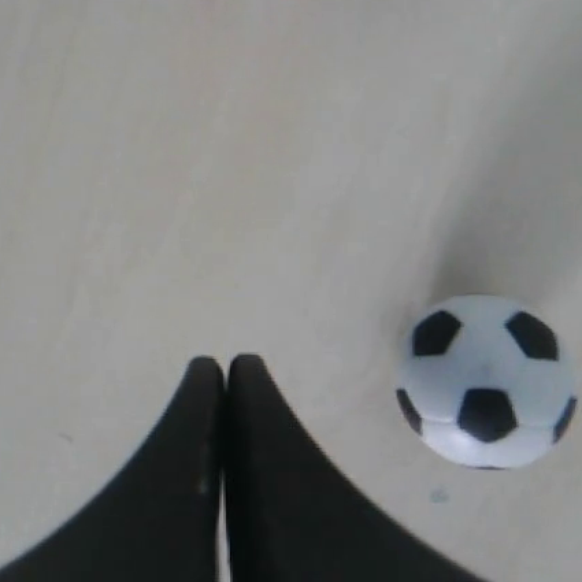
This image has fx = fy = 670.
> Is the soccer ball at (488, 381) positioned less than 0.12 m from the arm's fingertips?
yes
